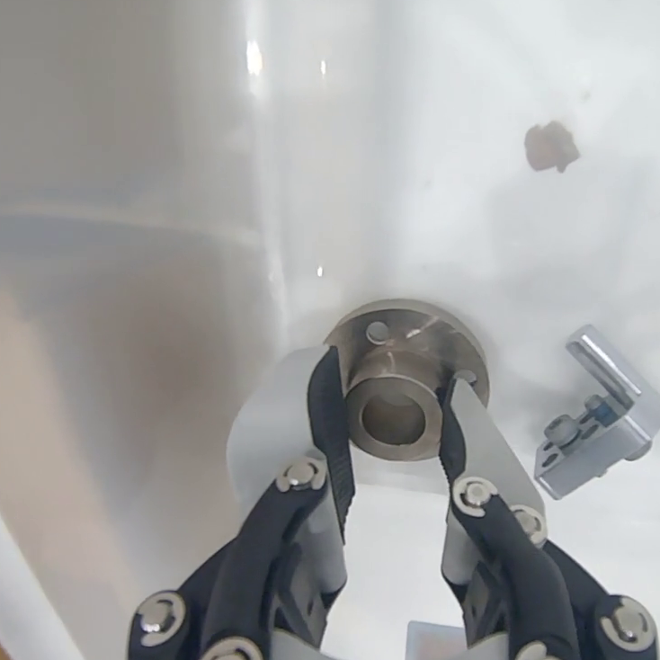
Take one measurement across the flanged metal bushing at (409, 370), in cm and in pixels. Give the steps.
Actual span ≈ 4.8 cm
Endpoints: (392, 301), (431, 454)
Span in pixels = √((431 - 392)² + (454 - 301)²) = 158 px
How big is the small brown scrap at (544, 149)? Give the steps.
Actual span ≈ 1.2 cm
Endpoints: (526, 154), (574, 142)
Span in pixels = √((574 - 526)² + (154 - 142)²) = 49 px
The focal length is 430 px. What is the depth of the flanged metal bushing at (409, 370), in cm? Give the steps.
Depth = focal length · actual span / span in pixels = 430 · 4.8 / 158 = 13.1 cm
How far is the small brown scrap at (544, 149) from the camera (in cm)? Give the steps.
Depth = focal length · actual span / span in pixels = 430 · 1.2 / 49 = 10.5 cm
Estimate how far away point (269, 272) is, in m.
0.13
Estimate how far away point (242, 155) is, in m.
0.11
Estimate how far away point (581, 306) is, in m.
0.12
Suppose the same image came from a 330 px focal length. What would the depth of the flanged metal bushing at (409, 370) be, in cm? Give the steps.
Depth = focal length · actual span / span in pixels = 330 · 4.8 / 158 = 10.0 cm
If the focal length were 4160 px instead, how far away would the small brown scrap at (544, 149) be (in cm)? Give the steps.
Depth = focal length · actual span / span in pixels = 4160 · 1.2 / 49 = 101.9 cm
